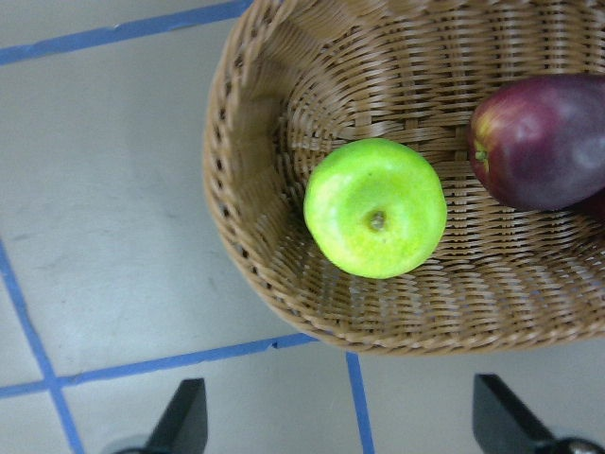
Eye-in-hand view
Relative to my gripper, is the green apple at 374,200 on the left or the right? right
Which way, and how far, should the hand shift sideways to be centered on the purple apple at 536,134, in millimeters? 107 millimeters to the right
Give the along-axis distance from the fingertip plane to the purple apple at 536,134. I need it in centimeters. roughly 7.7 centimeters
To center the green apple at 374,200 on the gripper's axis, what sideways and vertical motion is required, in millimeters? 26 millimeters to the right; 63 millimeters up
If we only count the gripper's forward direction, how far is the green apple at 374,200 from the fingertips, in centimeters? roughly 8.2 centimeters
